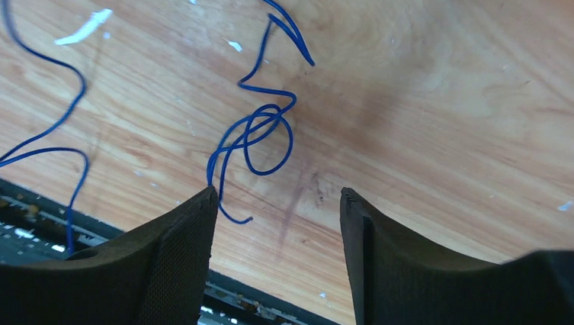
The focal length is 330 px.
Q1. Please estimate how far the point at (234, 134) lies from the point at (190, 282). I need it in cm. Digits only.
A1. 8.2

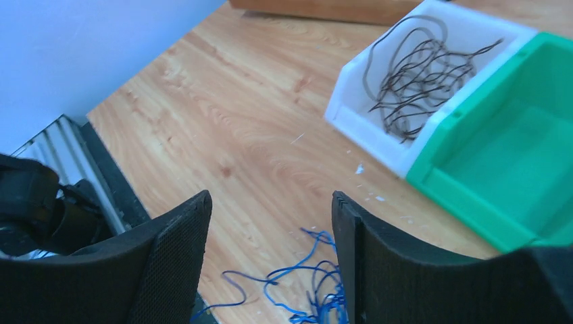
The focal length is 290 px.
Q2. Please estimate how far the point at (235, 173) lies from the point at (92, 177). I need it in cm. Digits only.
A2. 25.6

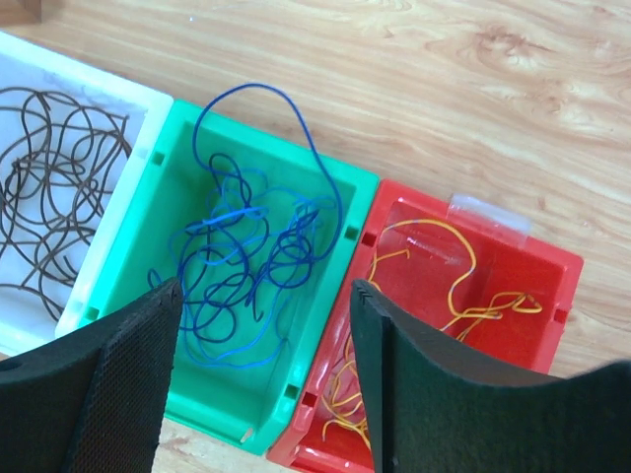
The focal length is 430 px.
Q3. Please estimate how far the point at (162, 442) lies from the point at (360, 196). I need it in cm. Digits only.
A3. 21.8

